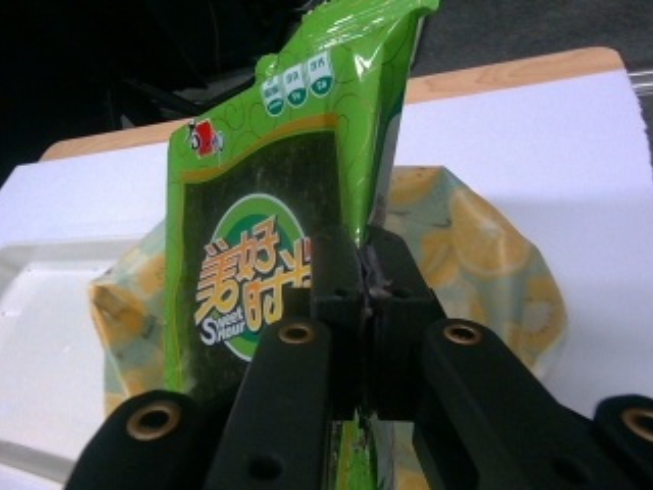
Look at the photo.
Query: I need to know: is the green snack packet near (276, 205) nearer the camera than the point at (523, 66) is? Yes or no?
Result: Yes.
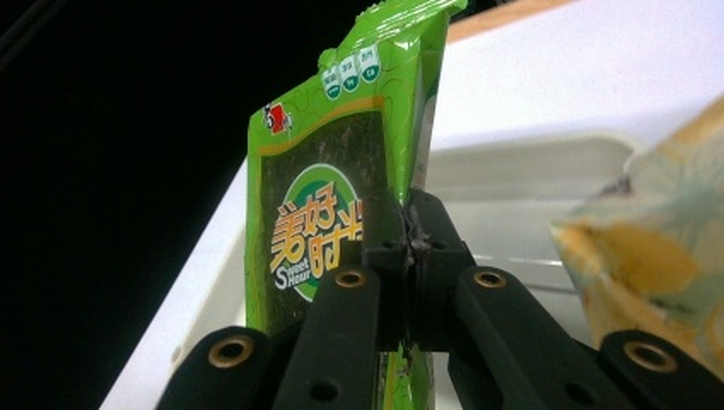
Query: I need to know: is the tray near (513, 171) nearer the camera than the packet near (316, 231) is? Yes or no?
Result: No.
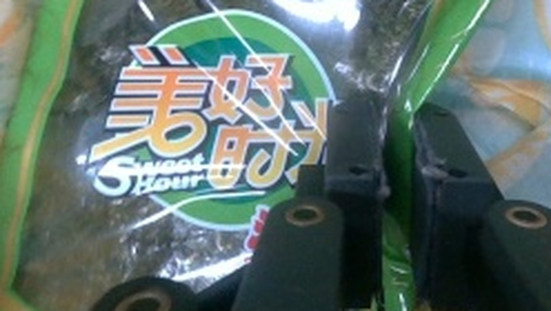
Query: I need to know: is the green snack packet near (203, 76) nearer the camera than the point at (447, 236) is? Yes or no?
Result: No.
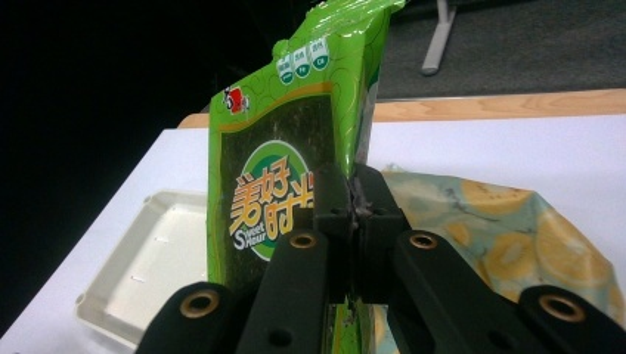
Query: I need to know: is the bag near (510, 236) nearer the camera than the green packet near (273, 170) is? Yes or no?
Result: No.
